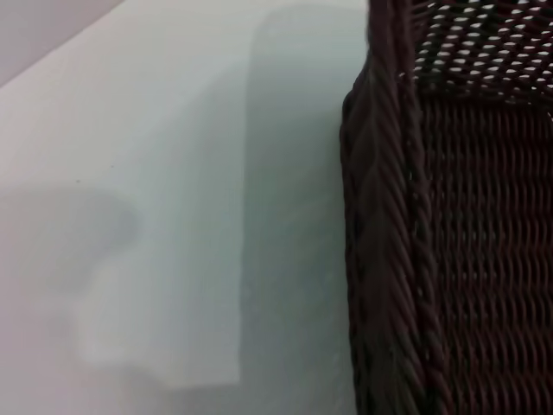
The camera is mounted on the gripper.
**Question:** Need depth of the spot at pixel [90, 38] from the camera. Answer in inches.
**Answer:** 11.1 inches

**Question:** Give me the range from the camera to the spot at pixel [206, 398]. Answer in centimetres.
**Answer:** 23.6 centimetres

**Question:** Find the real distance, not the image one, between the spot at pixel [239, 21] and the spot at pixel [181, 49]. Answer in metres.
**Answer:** 0.040 metres

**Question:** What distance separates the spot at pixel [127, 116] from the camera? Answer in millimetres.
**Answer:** 272 millimetres

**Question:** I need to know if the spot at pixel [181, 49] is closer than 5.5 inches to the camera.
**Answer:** no

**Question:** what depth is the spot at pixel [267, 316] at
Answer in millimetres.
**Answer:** 255 millimetres

